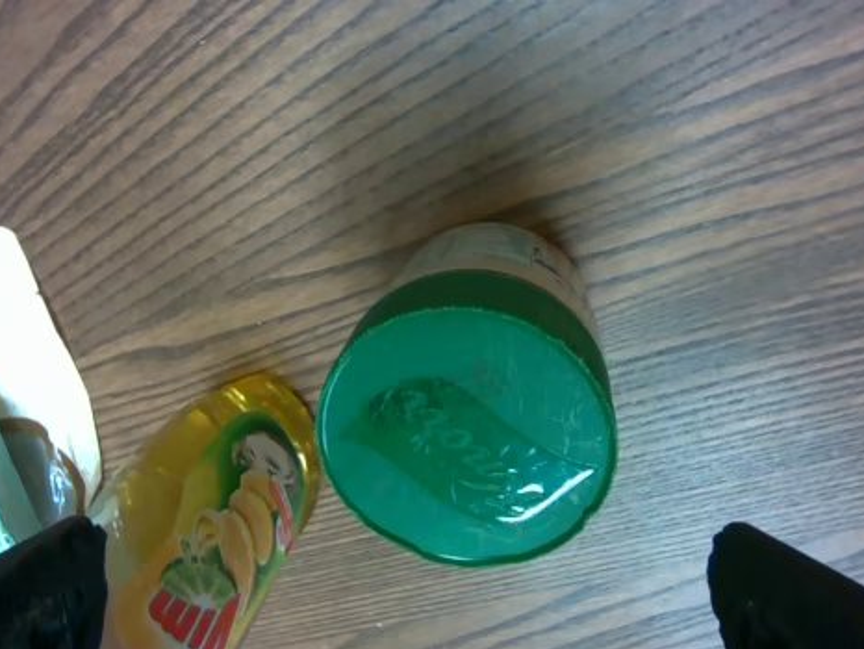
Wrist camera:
(1) How much does the wrist need to advance for the fingertips to be even with the green-lidded jar? No need to be exact. Reply in plain English.
Solution: Projected onto the approach axis, the distance from the fingertips to the green-lidded jar comes to 0.04 meters.
(2) What is the lateral distance, with direction, from the gripper tips to the green-lidded jar? No need to be exact. Reply in plain English.
Solution: Measured left/right from the fingertips, the green-lidded jar sits 0.01 meters to the right.
